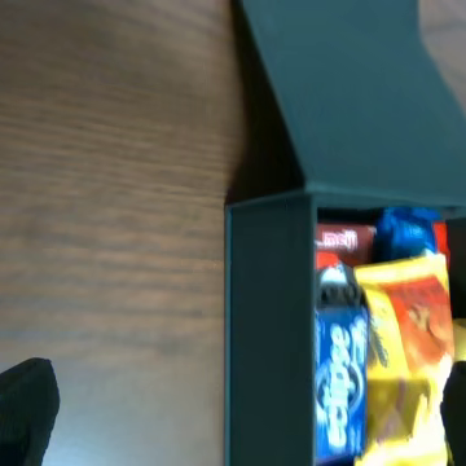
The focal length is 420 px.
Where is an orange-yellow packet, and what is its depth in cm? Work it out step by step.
Position in the image: (403, 284)
Opposite edges: (369, 361), (451, 360)
Apparent size = sqrt((451 - 369)^2 + (361 - 360)^2) = 82 px
Actual size: about 4.3 cm
Depth = focal length * actual size / apparent size = 420 * 4.3 / 82 = 22.0 cm
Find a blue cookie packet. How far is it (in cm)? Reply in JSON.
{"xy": [339, 321], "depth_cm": 21.2}
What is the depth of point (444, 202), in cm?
25.7
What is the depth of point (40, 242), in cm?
21.0
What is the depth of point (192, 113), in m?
0.256
